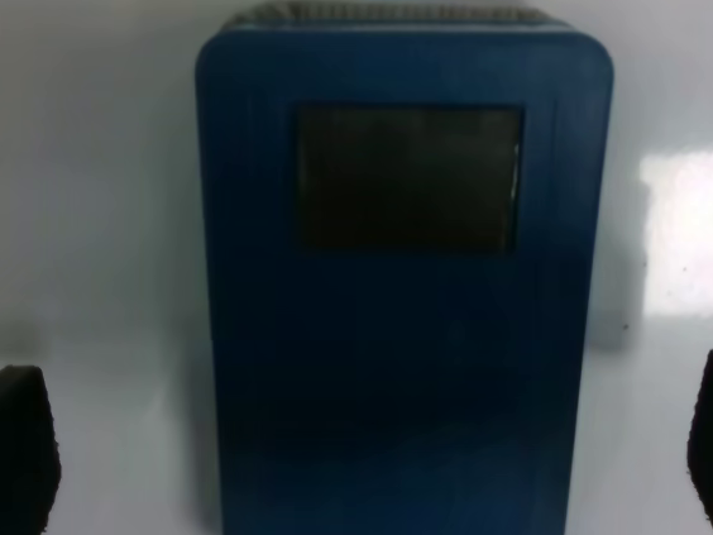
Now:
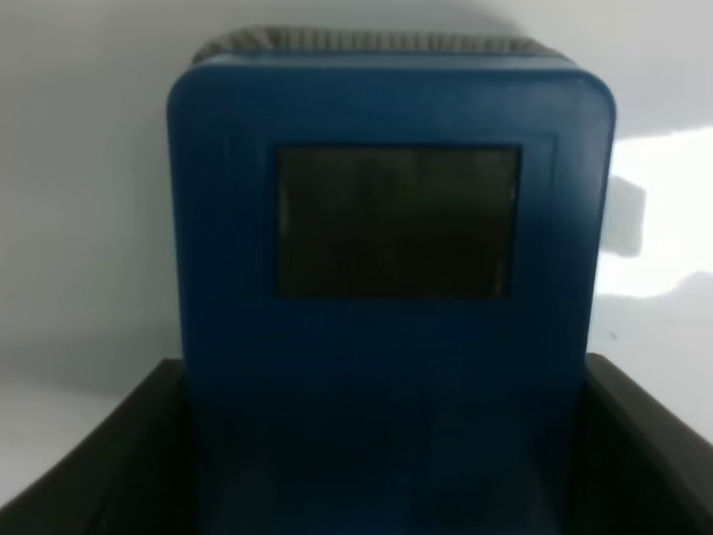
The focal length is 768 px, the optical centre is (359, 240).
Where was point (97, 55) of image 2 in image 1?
[136, 24]
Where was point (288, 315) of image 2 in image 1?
[303, 262]
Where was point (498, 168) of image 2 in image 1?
[500, 132]
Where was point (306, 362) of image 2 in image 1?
[317, 306]
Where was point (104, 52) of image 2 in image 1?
[142, 22]
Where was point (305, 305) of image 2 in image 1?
[318, 253]
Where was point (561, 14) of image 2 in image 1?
[569, 0]
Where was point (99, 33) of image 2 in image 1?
[138, 4]
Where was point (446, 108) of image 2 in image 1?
[454, 74]
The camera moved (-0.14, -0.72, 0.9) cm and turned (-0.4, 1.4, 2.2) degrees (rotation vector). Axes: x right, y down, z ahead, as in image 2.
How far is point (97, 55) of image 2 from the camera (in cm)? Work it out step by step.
Match in image 1: (136, 24)
Lens distortion: small
Without the rotation = (136, 24) rotated by (0.4, -1.4, -2.2) degrees = (107, 26)
Shift in y = 26 - 55 = -29 px
Pixels from centre = 26 - 240 = -214 px
Depth = (focal length * move down - pixels from centre * move ahead) / shift = (768 * (-0.72) - (-214) * 0.9) / (-29) = (-552.96 - (-192.6)) / (-29) = -360.36 / (-29) = 12.4 cm
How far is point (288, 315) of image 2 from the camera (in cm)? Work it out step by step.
Match in image 1: (303, 262)
Lens distortion: small
Without the rotation = (303, 262) rotated by (0.4, -1.4, -2.2) degrees = (285, 259)
Shift in y = 259 - 315 = -56 px
Pixels from centre = 259 - 240 = 19 px
Depth = (focal length * move down - pixels from centre * move ahead) / shift = (768 * (-0.72) - 19 * 0.9) / (-56) = (-552.96 - 17.1) / (-56) = -570.06 / (-56) = 10.2 cm
